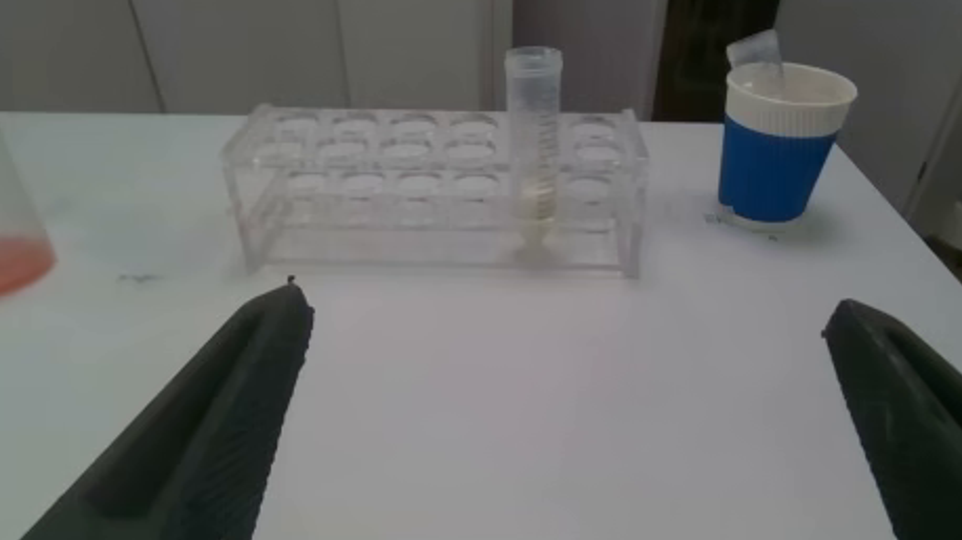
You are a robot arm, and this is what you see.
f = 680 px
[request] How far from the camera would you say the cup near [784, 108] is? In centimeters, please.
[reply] 39.8
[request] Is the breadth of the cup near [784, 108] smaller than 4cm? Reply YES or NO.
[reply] NO
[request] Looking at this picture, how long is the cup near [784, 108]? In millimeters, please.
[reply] 104
